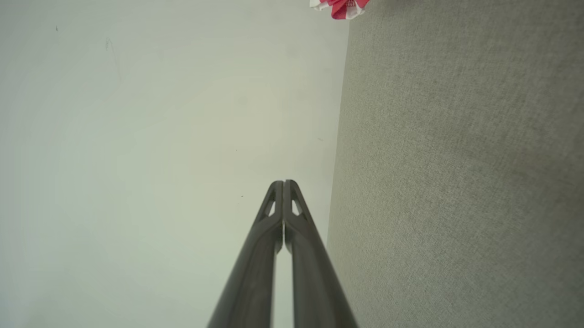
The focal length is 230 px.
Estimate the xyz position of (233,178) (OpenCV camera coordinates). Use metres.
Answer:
(-0.086, -0.004, 0.326)

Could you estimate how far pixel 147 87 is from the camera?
287 mm

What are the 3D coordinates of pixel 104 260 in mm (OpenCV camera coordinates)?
(-308, 129, 352)

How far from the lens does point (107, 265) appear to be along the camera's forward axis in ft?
1.17

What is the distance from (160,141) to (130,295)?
0.30 metres

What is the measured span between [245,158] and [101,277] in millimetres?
334

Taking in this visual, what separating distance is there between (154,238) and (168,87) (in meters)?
0.22

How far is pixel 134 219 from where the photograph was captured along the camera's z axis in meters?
0.33

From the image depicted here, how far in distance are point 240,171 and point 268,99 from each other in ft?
0.38

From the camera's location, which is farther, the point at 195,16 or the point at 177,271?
the point at 177,271

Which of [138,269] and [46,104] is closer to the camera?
[46,104]

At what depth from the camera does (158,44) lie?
0.28 meters

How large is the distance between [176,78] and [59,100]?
0.17 metres

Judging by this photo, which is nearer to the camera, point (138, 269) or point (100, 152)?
point (100, 152)

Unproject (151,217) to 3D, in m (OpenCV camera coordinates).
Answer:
(-0.211, 0.054, 0.329)

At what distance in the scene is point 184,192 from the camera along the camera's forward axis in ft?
1.06

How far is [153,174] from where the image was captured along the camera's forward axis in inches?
12.23

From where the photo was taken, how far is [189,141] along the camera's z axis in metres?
0.30

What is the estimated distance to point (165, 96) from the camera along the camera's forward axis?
0.29 metres

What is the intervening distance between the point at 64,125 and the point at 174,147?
14.6 centimetres

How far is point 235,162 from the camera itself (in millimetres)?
321
